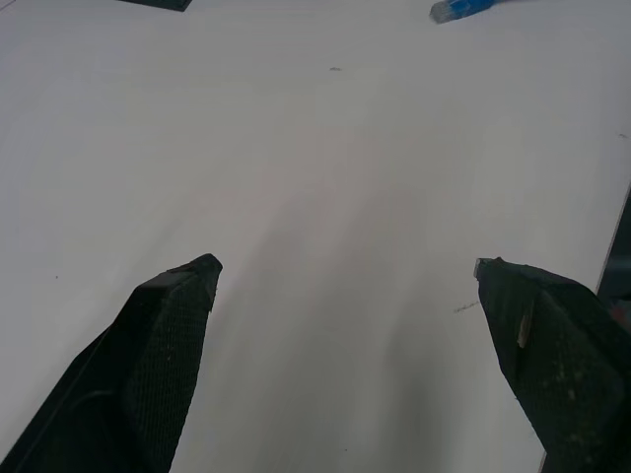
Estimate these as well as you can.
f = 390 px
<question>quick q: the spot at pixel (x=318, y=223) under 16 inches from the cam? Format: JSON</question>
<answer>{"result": true}</answer>
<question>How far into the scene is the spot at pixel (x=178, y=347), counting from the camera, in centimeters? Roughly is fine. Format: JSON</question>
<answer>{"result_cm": 8}</answer>
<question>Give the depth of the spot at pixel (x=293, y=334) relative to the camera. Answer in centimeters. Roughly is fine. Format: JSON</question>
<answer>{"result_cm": 15}</answer>
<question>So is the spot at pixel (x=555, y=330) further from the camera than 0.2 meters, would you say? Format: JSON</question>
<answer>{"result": false}</answer>
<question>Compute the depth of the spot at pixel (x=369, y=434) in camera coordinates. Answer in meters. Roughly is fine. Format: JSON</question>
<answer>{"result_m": 0.14}</answer>
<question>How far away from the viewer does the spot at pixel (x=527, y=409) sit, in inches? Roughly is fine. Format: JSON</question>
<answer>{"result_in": 3}</answer>
